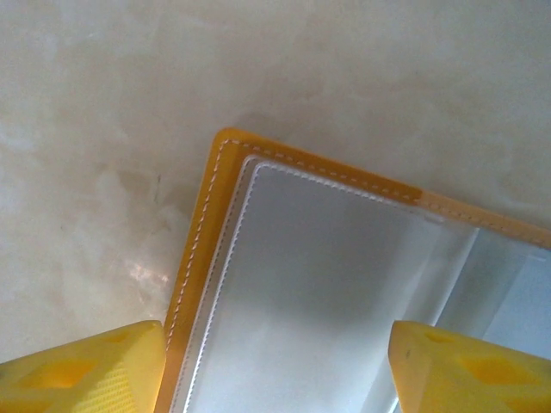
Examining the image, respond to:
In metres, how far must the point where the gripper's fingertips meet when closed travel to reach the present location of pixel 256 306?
0.01

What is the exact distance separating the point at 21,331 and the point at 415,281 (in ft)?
0.43

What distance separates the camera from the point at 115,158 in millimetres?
102

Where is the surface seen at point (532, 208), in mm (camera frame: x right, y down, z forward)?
(72, 0, 95)

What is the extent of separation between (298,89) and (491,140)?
0.179 feet

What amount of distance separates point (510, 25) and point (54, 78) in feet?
0.41

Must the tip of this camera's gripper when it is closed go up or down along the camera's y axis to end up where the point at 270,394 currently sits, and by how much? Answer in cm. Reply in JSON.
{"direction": "down", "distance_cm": 2.2}

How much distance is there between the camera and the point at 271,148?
0.09m

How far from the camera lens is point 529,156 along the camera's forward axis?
92 millimetres

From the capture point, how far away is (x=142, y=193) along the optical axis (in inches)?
4.08

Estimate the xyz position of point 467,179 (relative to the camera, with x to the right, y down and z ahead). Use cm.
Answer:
(5.4, -0.9, 9.4)

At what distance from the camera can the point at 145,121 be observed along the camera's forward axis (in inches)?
3.89

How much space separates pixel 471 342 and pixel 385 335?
2.6 centimetres

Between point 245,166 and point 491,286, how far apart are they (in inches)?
2.93

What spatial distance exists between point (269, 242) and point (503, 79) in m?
0.08

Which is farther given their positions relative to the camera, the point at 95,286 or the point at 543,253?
the point at 95,286

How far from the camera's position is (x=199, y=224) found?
0.10 meters

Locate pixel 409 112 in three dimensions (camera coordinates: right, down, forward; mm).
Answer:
(37, -27, 92)

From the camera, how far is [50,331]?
0.384 feet

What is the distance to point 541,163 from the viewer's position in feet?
0.30

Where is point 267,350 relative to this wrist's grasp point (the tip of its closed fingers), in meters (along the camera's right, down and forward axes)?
(-0.003, 0.007, 0.008)

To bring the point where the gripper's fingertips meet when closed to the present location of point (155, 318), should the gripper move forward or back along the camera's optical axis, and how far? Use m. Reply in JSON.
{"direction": "forward", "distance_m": 0.019}

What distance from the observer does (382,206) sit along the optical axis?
0.300 ft
